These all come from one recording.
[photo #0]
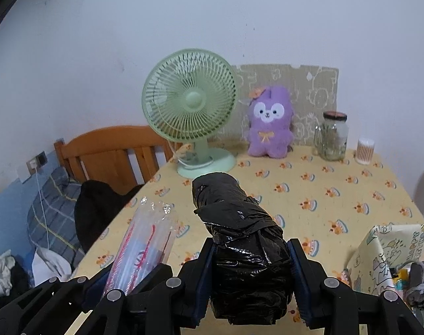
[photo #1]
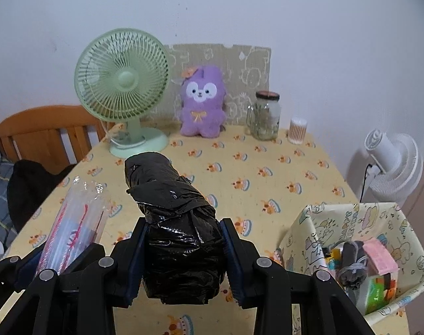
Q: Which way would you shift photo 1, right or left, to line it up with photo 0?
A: right
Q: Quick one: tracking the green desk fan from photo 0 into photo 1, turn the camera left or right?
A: left
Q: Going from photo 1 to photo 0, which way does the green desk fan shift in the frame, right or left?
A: right
